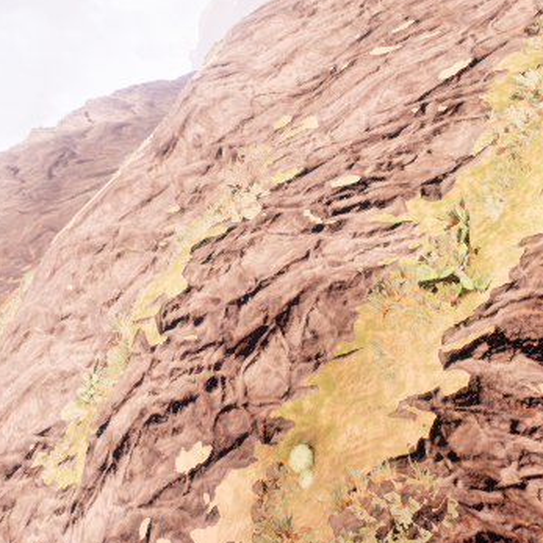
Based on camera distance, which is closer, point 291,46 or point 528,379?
point 528,379

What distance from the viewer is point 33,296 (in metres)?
12.8

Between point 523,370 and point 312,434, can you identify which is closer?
point 523,370

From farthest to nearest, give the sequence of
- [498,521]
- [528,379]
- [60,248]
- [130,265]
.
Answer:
1. [60,248]
2. [130,265]
3. [528,379]
4. [498,521]

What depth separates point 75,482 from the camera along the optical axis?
7.87 meters

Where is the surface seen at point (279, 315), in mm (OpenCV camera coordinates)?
(95, 500, 6652)

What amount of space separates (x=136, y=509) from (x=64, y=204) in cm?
2247

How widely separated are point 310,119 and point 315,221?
2908 mm

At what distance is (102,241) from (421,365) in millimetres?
9136

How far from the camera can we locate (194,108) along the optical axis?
39.2 feet

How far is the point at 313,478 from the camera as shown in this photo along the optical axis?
486cm

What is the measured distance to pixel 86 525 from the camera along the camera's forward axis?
725 centimetres

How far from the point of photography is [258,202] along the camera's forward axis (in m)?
8.28

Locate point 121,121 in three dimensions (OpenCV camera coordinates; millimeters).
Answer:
(-12218, -12363, 39022)

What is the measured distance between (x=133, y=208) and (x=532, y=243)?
30.8 ft

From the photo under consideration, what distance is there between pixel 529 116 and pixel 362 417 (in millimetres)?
4001

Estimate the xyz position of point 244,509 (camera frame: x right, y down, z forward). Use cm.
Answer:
(-27, 231, 550)

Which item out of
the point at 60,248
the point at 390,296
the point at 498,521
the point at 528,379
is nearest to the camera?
the point at 498,521

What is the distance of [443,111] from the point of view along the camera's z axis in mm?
7162

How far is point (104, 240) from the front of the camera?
11854 mm

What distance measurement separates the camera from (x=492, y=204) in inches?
203

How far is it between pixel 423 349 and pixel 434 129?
3.78m

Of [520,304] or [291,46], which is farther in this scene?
[291,46]
